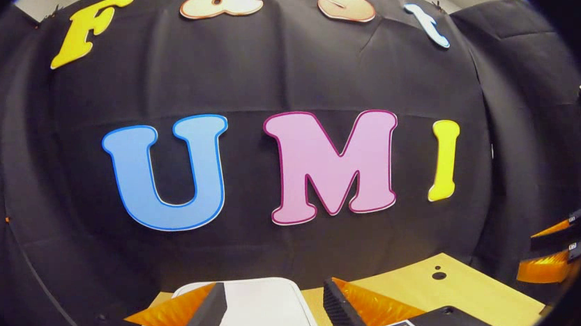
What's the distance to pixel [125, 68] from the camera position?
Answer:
It's about 428 mm away.
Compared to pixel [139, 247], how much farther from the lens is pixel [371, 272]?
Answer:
That's about 156 mm.
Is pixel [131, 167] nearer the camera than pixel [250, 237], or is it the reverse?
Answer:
I'd say pixel [131, 167].
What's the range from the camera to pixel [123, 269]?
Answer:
The depth is 491 mm.
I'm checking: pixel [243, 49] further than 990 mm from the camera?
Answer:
No.
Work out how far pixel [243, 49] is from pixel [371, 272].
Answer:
My estimate is 881 mm.
